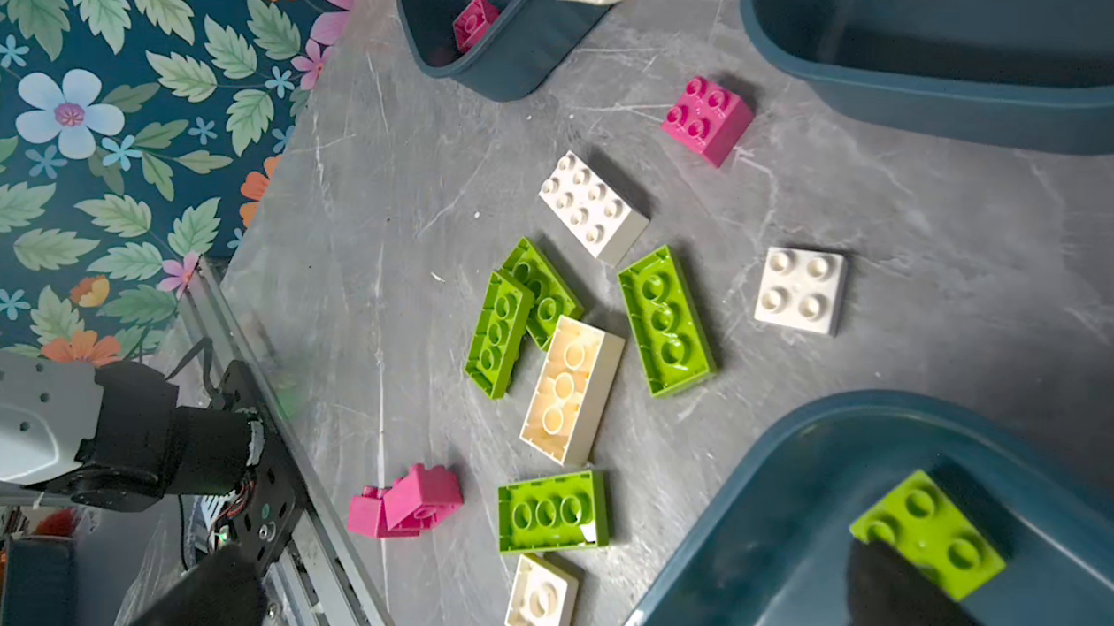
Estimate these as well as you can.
The magenta square at column 711, row 116 is roughly 1.4 inches across.
In the real scene, the magenta square at column 711, row 116 and the square green brick at column 918, row 522 are separated by 7.0 inches, point to point.
Ranking the magenta square at column 711, row 116 and the square green brick at column 918, row 522 by depth, the farther comes out as the magenta square.
